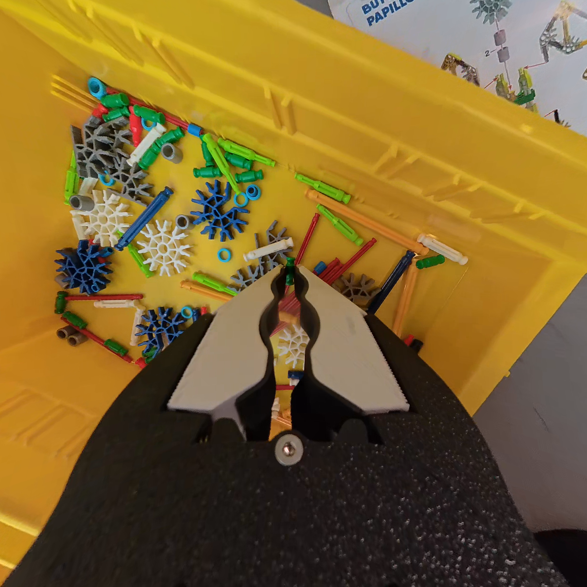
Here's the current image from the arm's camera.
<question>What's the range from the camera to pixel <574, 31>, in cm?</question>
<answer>12.6 centimetres</answer>
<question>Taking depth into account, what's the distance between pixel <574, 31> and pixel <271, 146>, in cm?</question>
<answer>16.6 centimetres</answer>
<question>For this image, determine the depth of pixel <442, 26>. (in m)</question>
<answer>0.130 metres</answer>
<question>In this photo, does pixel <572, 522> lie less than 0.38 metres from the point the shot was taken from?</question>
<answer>Yes</answer>
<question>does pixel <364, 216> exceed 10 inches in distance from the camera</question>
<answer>No</answer>
